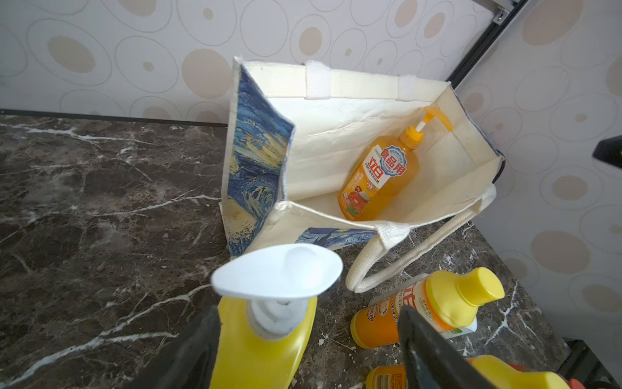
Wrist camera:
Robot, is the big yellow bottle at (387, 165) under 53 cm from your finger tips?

yes

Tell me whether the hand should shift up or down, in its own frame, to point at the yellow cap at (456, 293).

down

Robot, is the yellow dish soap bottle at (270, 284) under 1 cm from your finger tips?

no

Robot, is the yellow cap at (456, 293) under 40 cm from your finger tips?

yes

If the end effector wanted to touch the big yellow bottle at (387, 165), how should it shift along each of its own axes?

14.2 cm right, 4.5 cm down and 30.6 cm forward

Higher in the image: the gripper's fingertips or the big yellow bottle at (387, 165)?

the big yellow bottle at (387, 165)

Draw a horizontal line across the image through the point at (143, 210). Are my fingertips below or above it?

below

